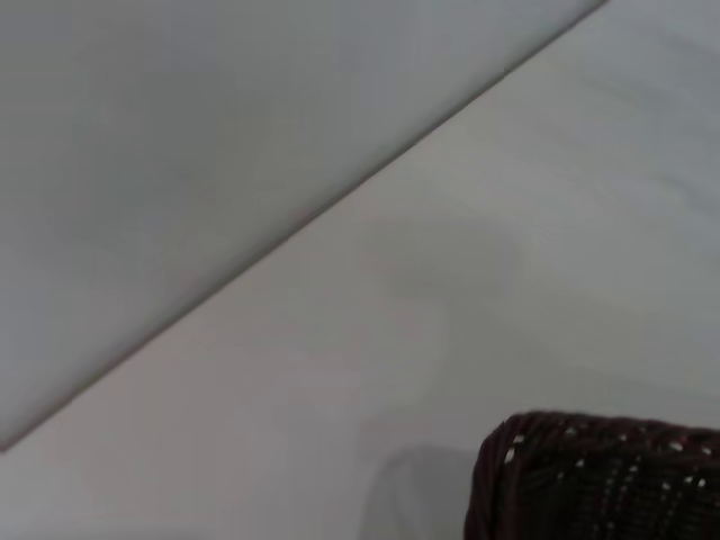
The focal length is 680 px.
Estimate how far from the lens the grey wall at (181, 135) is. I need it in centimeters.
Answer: 32.1 centimeters
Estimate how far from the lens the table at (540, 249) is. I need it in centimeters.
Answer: 43.0 centimeters
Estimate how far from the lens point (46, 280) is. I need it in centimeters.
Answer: 31.4 centimeters
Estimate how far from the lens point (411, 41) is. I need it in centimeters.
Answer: 42.3 centimeters
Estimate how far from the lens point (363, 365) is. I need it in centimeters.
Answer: 37.7 centimeters
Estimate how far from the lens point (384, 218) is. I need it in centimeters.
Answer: 44.1 centimeters
